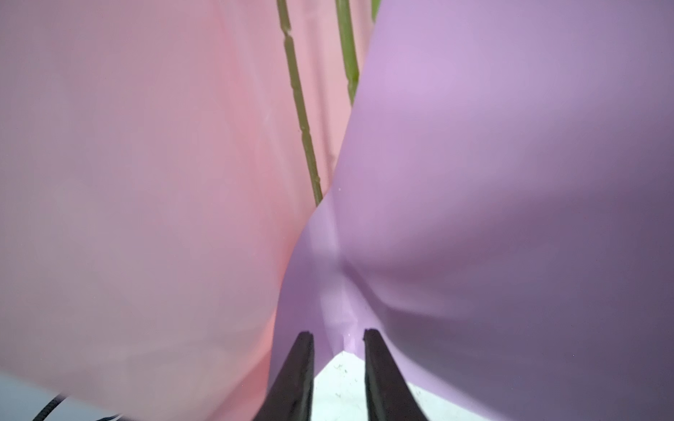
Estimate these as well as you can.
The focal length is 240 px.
Operator: Tell which is farther away: the surface at 323,354 or the surface at 430,370. Reply in plain English.
Robot: The surface at 323,354 is the farther one.
Operator: Give the depth of the surface at 305,368 relative to the camera. Reply in plain English.
Robot: I'd say 7.6 cm.
Operator: The surface at 371,324 or the surface at 624,400, farther from camera? Reply in plain English.
Robot: That's the surface at 371,324.
Operator: Judging by depth only, is the surface at 357,315 nearer to the viewer than the surface at 455,303? Answer yes or no.
Robot: No.
